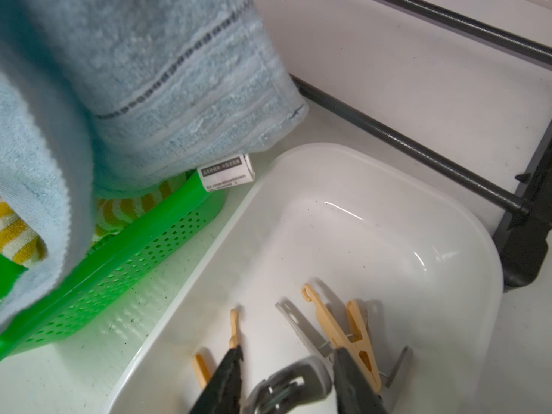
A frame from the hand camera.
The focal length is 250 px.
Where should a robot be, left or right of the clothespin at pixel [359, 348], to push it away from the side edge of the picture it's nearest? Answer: right
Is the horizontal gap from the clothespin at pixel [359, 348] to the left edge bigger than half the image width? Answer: yes
